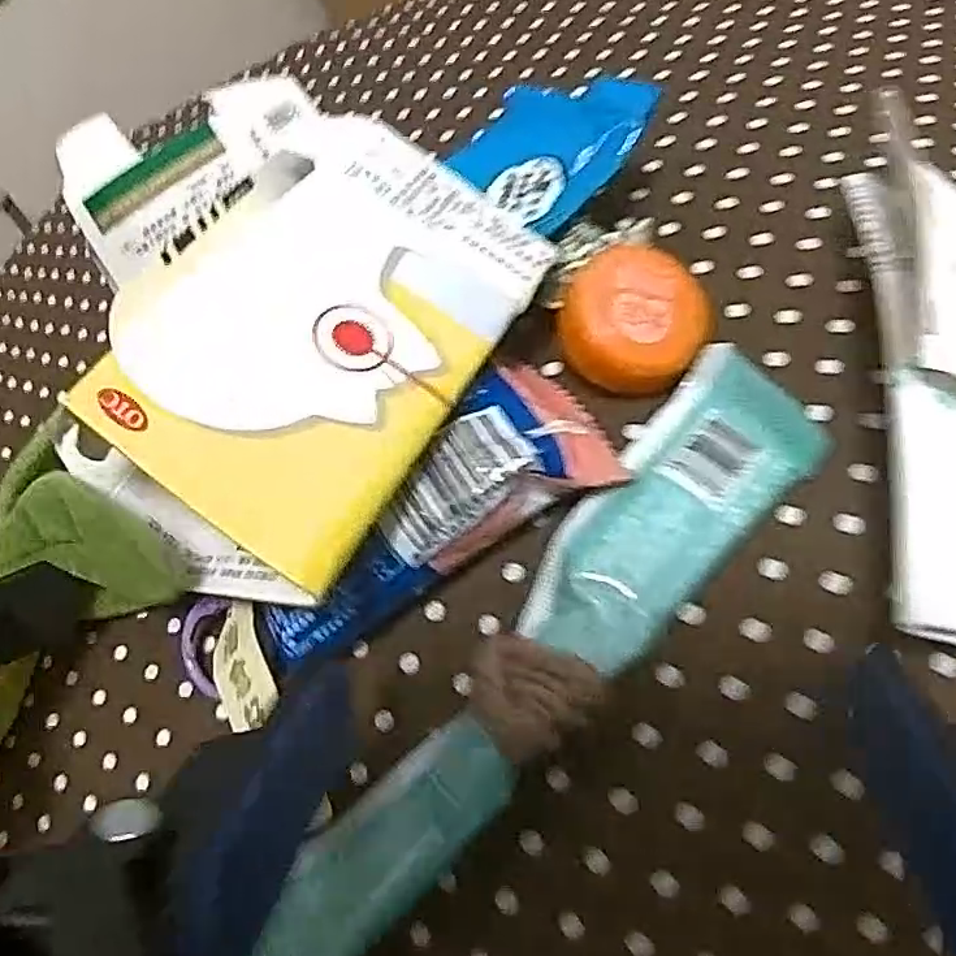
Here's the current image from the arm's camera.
[request] Is the orange round toy down or up from the blue wrapper, going by the image?
[reply] down
[request] Which way, up or down in the image, would the teal tube have to slide to end up at the orange round toy?
[reply] up
[request] Is the orange round toy too wide to fit in a gripper that opens to 5 cm?
[reply] no
